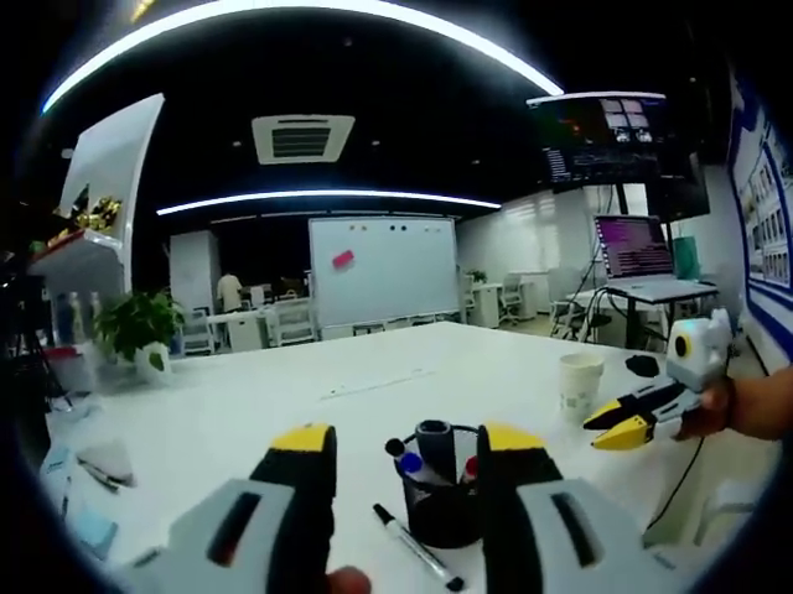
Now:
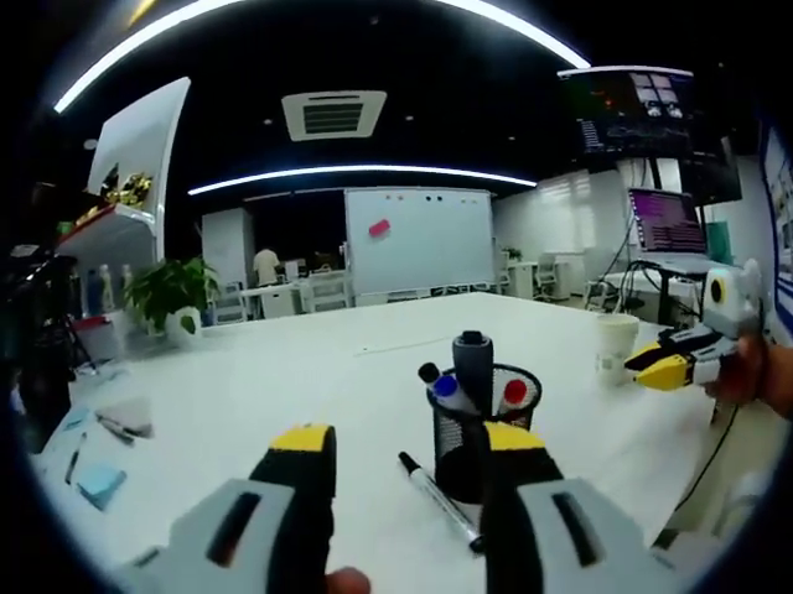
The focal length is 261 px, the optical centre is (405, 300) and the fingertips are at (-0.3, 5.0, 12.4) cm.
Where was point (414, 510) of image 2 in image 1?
[392, 556]
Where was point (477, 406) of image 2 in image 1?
[443, 477]
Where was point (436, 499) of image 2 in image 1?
[412, 547]
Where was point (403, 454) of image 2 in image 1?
[377, 506]
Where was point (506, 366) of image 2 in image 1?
[470, 428]
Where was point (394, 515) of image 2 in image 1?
[375, 561]
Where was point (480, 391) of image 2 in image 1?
[443, 465]
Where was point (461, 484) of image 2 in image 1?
[433, 534]
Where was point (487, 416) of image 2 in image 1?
[453, 484]
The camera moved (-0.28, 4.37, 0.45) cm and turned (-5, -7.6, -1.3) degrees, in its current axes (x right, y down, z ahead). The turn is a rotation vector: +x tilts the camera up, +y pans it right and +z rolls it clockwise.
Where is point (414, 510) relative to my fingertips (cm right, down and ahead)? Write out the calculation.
Match in image 1: (392, 556)
Lens distortion: too large to triangulate
Estimated depth ≈ 16.3 cm
Right of the camera ≈ 0.8 cm
Down from the camera ≈ 17.3 cm
Offset = (right, down, depth) - fingertips = (0.8, 17.3, 16.3) - (-0.3, 5.0, 12.4) = (1.1, 12.3, 3.9) cm
Would the fingertips close on that exact spot? no
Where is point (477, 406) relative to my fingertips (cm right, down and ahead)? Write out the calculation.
Match in image 1: (443, 477)
Lens distortion: too large to triangulate
Estimated depth ≈ 15.9 cm
Right of the camera ≈ 4.8 cm
Down from the camera ≈ 7.1 cm
Offset = (right, down, depth) - fingertips = (4.8, 7.1, 15.9) - (-0.3, 5.0, 12.4) = (5.1, 2.1, 3.5) cm
Would the fingertips close on that exact spot? no
